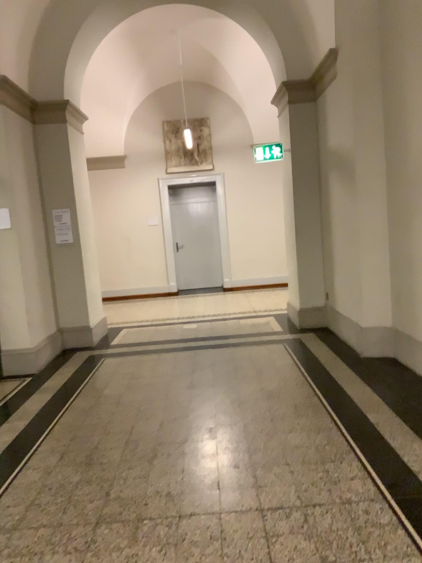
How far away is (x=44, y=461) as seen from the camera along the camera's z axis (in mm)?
2918

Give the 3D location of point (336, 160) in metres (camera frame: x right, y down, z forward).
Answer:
(1.30, -1.18, 4.83)

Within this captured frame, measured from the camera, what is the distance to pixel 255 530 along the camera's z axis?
213 centimetres

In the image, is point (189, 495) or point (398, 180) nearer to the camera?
point (189, 495)

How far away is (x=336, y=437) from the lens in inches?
116

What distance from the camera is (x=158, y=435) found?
10.4 feet

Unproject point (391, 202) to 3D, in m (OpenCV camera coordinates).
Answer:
(1.65, -0.66, 4.27)

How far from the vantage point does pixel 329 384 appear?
12.7 ft

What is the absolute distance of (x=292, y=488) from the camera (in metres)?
2.44

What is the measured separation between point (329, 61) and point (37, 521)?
15.9ft

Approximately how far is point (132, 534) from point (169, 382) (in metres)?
2.09

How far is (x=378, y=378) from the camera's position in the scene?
394 cm

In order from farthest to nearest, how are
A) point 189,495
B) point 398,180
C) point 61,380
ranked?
point 61,380
point 398,180
point 189,495

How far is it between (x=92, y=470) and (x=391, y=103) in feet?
12.1

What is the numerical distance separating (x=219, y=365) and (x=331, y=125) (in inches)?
108

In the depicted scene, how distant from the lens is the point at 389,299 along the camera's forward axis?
446 cm

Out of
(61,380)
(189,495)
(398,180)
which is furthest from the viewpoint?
(61,380)

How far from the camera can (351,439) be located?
115 inches

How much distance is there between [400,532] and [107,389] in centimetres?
275

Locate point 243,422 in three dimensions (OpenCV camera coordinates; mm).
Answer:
(238, 1030, 3287)

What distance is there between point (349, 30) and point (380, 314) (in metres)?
2.68
